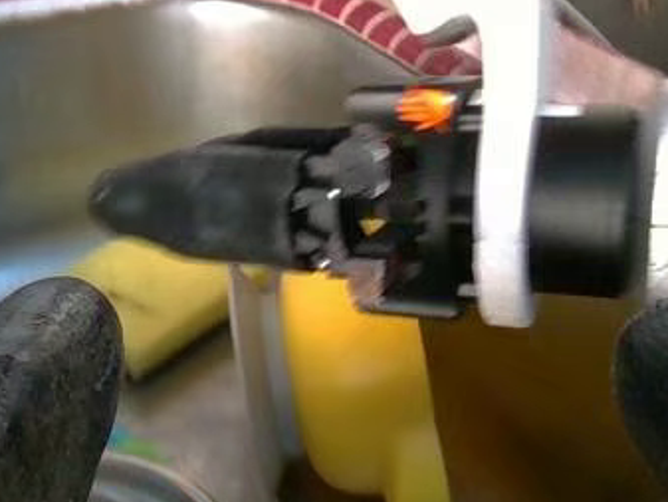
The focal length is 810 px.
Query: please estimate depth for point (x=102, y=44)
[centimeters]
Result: 36.7 centimeters
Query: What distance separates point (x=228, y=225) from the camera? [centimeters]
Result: 19.1 centimeters
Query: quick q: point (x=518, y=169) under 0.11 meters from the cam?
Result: no
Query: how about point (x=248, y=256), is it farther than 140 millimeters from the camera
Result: yes
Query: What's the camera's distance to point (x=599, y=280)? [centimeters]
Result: 17.4 centimeters
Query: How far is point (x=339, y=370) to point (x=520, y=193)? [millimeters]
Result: 127 millimeters
